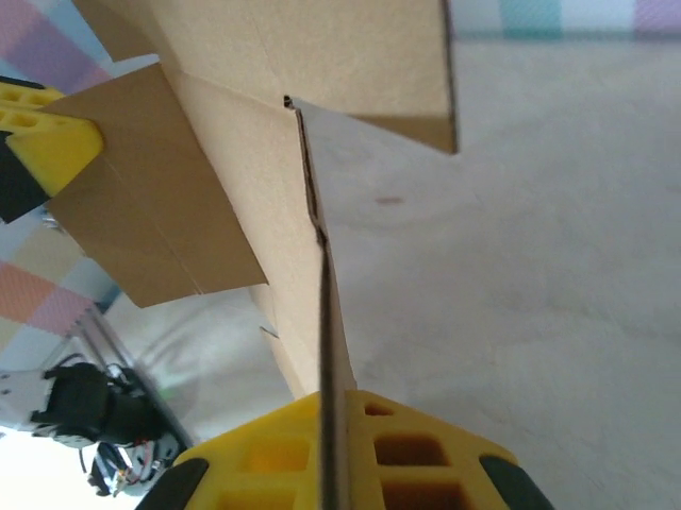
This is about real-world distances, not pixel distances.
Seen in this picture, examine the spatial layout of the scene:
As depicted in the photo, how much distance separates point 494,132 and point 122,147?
462 mm

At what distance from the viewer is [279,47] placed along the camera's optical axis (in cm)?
9.5

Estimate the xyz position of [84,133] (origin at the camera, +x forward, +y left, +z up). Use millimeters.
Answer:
(205, 124, 61)

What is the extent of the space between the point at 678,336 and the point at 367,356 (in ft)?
0.933

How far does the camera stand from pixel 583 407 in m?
0.354

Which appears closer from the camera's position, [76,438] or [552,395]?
[552,395]

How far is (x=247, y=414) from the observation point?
0.513 meters

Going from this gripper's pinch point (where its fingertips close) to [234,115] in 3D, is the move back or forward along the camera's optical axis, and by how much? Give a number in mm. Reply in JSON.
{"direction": "forward", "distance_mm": 57}

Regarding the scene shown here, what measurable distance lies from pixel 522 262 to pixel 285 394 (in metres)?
0.309

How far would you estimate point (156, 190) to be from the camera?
23.8 centimetres

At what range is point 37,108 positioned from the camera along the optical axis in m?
0.201

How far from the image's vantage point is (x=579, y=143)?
1.555 feet

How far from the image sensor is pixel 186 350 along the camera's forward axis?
0.616m

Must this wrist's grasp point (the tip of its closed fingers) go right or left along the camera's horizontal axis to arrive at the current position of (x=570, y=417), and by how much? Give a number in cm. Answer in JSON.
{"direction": "right", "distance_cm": 20.0}

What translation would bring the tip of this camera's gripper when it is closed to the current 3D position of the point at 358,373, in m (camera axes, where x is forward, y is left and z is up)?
(0.374, -0.024, -0.096)

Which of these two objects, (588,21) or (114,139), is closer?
(114,139)

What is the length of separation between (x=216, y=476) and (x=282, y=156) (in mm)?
92

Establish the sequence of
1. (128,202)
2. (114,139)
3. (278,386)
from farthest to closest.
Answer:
1. (278,386)
2. (128,202)
3. (114,139)

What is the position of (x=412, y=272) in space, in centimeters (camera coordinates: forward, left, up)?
(49.8, -9.1, -1.9)

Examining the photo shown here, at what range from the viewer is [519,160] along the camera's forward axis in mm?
501

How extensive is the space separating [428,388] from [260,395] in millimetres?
212

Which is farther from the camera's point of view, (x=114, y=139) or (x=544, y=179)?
(x=544, y=179)

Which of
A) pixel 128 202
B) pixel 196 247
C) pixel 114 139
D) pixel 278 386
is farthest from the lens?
pixel 278 386

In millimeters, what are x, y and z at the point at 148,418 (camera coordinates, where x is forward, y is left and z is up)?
(569, 256, -222)

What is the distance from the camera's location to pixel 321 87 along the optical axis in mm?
88

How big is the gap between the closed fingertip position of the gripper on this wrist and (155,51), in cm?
18.5

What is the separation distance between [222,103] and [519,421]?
363mm
